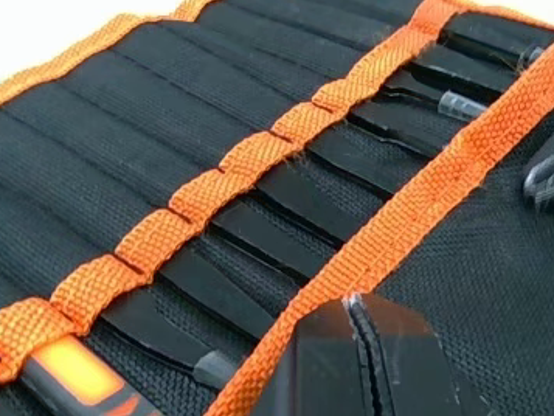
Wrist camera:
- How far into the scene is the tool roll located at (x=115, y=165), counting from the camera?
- 14.0 cm
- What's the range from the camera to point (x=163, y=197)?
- 13.1 cm
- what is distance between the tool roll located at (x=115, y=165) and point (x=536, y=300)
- 9.3 cm
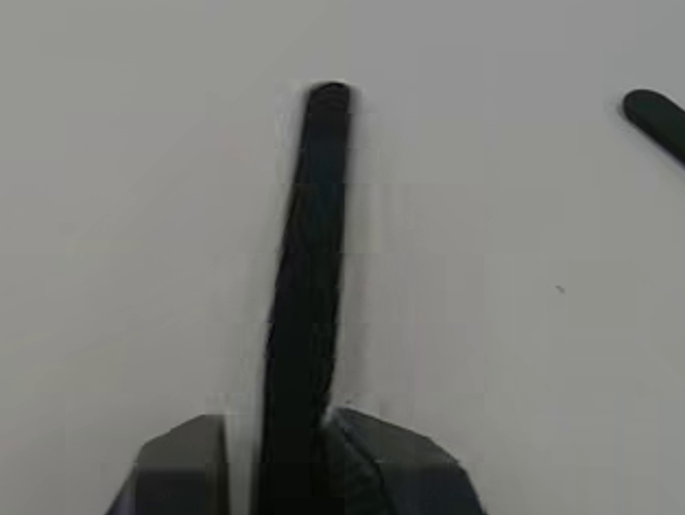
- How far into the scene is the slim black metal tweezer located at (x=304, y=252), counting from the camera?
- 11.4 cm
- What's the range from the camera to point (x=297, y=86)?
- 14.1 cm
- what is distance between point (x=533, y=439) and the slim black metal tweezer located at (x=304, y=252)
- 3.7 cm
